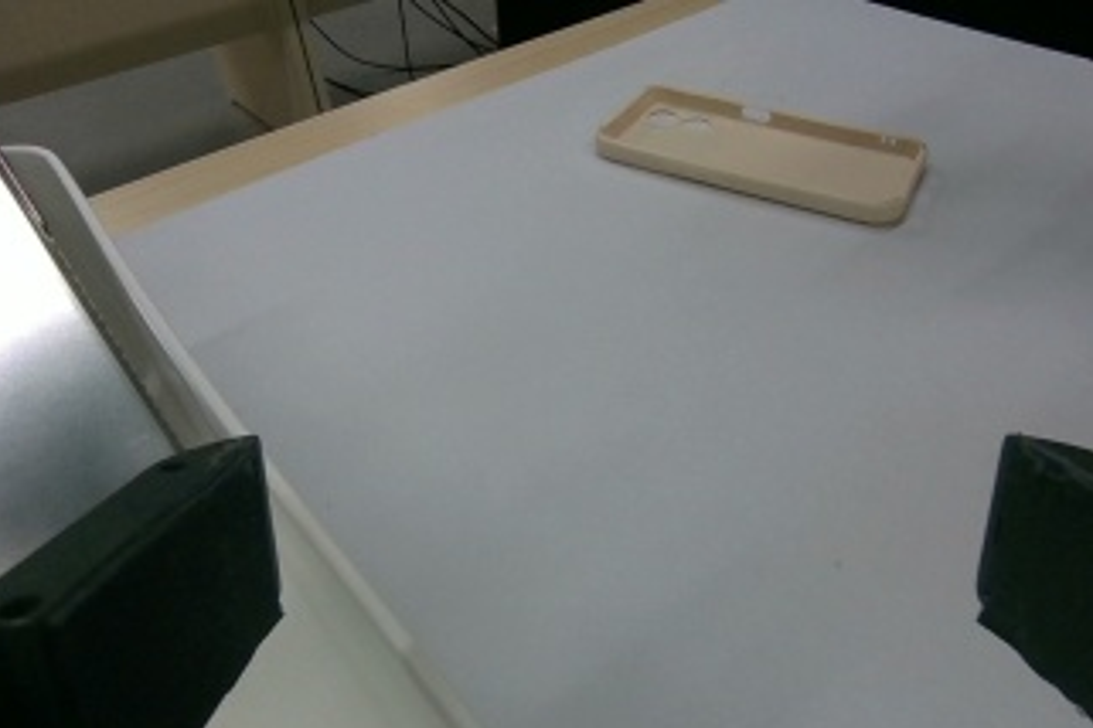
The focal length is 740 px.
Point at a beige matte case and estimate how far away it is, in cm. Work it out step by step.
Pixel: (842, 171)
Opposite edges: (611, 122), (914, 186)
Span in pixels = √((914 - 611)² + (186 - 122)²) = 310 px
Real span ≈ 16.9 cm
Depth = focal length × real span / span in pixels = 740 × 16.9 / 310 = 40.3 cm
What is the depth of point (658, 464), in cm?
26.2
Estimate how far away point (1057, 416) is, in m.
0.275
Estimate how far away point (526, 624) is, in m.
0.219
